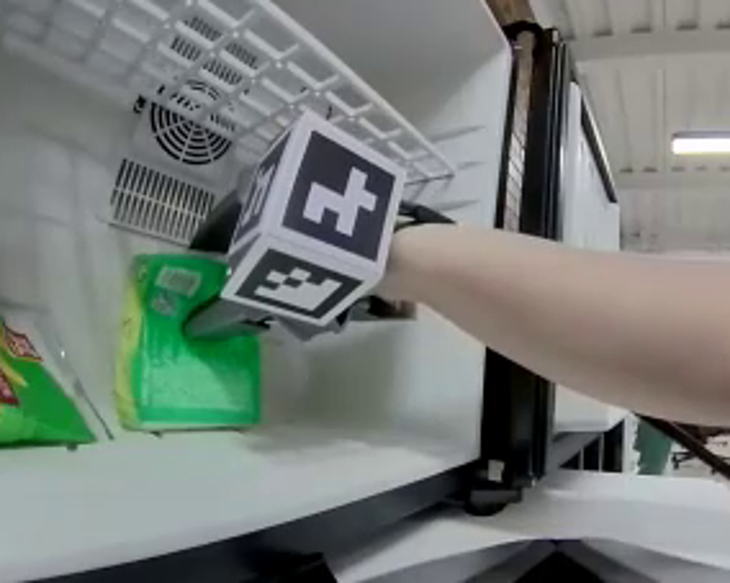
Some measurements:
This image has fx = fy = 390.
Which is the more faraway one, the point at (332, 139) or the point at (356, 417)? Tell me briefly. The point at (356, 417) is further.
How much distance lies between the point at (332, 139) and the point at (476, 468), point to point? Tell me briefly. roughly 10.0 inches
I want the one farther from the camera, the point at (497, 6) or the point at (415, 425). Tell me briefly. Probably the point at (497, 6).
What is the distance between the camera and the point at (476, 468)? Tell me briefly. 11.2 inches from the camera.
How far is the point at (356, 417) located from the point at (409, 78)? Tell me briefly. Best guess: 13.9 inches.
Camera distance of the point at (409, 78)? Tell me briefly. Roughly 16.2 inches.
what depth is the point at (330, 504) at
Tell me briefly. 7.6 inches or so.
The point at (415, 425) is how far from the point at (330, 504)? Tell me briefly. About 5.6 inches apart.
